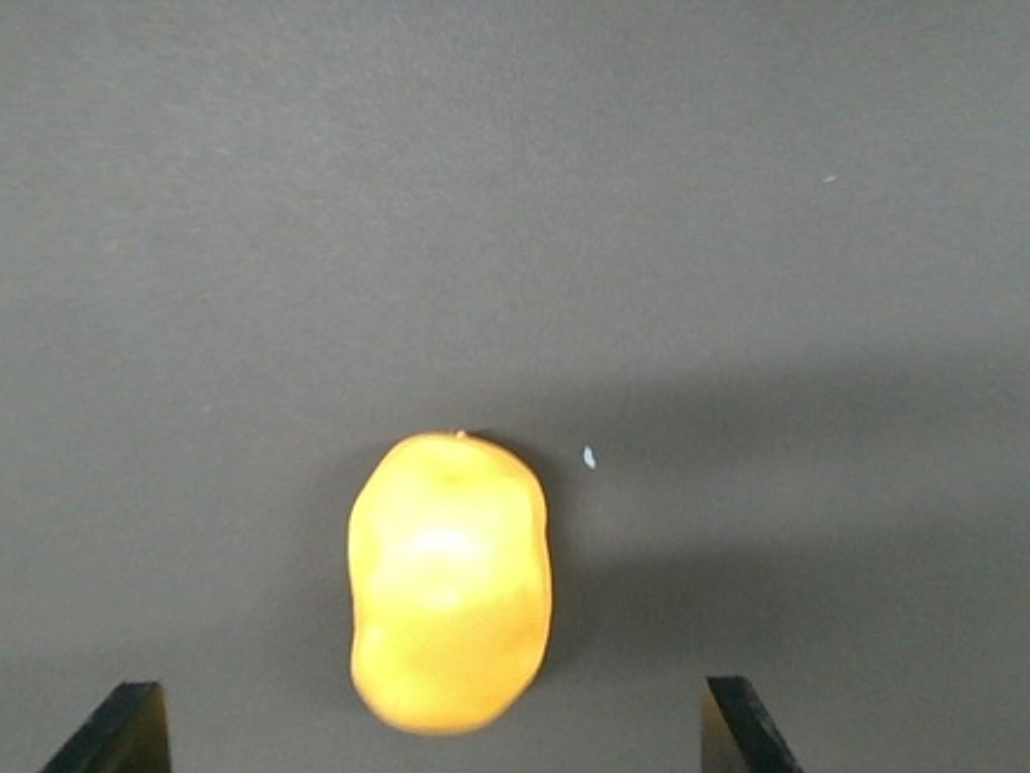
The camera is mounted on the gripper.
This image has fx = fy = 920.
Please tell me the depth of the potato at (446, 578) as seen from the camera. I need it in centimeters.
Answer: That's 26.2 cm.
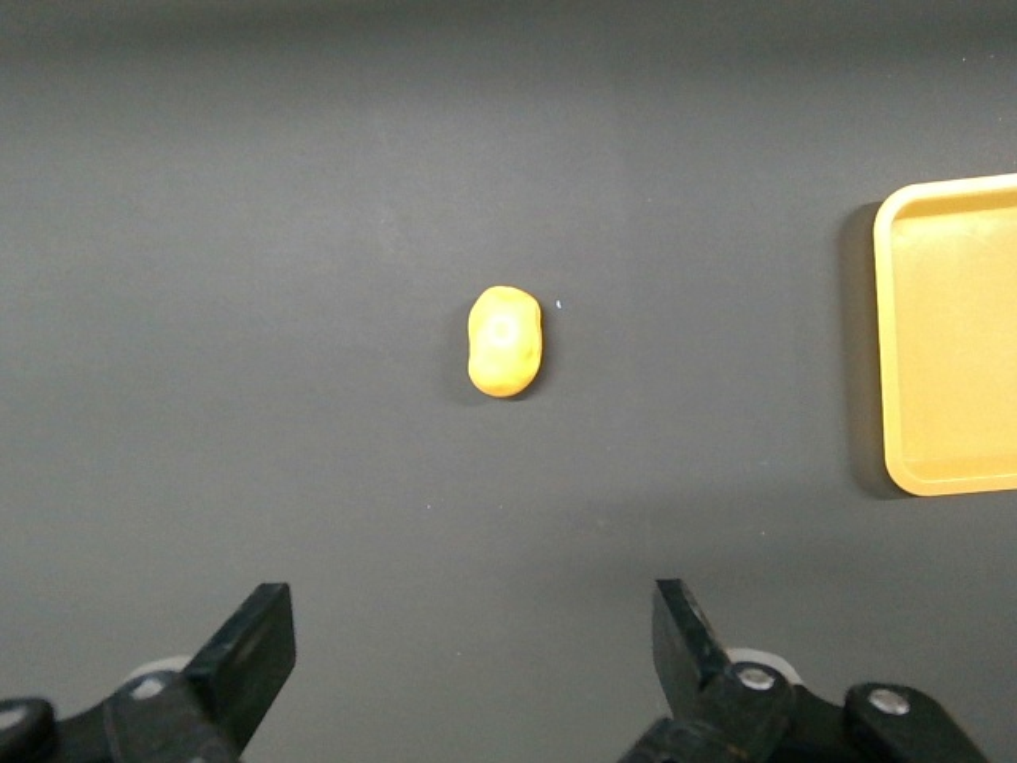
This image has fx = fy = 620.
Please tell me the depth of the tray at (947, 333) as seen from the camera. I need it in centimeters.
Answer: That's 53.5 cm.
